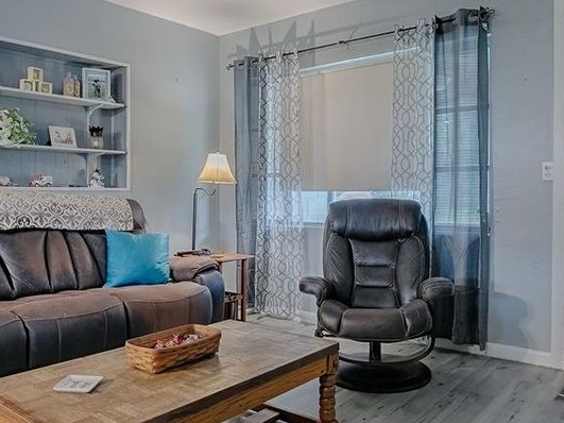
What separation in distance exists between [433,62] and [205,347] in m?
2.62

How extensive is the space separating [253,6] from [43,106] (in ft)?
6.04

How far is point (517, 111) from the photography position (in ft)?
11.2

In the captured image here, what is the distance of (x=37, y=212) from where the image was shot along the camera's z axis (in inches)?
133

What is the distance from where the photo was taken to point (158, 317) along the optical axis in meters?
3.10

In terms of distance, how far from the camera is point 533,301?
3.37 m

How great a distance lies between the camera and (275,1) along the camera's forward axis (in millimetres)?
4160

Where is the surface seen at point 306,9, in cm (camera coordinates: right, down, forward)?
(20, -169, 435)

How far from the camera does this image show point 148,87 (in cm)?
448

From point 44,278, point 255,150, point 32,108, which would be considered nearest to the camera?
point 44,278

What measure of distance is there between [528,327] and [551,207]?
30.8 inches

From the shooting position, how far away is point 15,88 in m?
3.68

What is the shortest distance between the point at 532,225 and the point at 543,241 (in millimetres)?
116

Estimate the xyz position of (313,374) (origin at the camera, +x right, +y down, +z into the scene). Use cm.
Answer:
(13, 67, 219)

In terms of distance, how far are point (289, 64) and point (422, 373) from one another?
105 inches

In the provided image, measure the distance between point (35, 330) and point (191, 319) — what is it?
3.20 ft

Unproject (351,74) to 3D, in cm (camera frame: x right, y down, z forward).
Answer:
(55, -110, 420)

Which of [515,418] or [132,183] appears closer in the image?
[515,418]

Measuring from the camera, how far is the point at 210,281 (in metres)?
3.59

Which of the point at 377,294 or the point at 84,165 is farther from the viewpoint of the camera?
the point at 84,165

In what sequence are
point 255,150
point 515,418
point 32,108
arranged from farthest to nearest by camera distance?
point 255,150 > point 32,108 > point 515,418

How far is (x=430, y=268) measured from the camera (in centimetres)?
354

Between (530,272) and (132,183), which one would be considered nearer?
(530,272)
